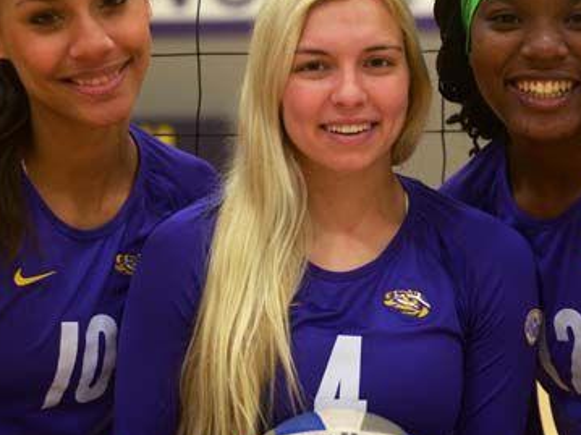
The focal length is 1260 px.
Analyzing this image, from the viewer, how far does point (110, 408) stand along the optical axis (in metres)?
2.12

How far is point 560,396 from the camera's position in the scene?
207 cm

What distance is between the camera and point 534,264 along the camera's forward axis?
1962 mm

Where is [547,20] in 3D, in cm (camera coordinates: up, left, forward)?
(30, -38, 186)

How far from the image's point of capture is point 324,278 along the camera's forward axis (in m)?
1.90

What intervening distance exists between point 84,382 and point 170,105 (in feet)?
17.9

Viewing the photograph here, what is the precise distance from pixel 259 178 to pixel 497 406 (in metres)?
0.49

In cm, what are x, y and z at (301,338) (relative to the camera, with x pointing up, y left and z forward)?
(-18, -2, 184)

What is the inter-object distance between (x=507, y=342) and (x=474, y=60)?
0.44 metres

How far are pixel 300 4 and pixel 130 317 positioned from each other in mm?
524

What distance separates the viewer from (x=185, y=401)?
1.88 m

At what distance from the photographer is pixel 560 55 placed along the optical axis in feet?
6.03

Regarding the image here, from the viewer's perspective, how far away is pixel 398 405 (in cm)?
183

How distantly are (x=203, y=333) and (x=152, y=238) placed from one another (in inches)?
6.6

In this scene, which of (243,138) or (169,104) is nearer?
(243,138)

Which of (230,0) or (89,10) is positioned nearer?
(89,10)

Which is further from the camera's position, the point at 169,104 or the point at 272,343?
the point at 169,104

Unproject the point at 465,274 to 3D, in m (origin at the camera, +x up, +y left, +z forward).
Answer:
(-0.09, -0.26, 1.89)

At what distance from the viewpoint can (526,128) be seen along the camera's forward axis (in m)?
1.90

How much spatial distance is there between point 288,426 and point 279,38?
557 millimetres

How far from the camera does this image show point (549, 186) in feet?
6.62
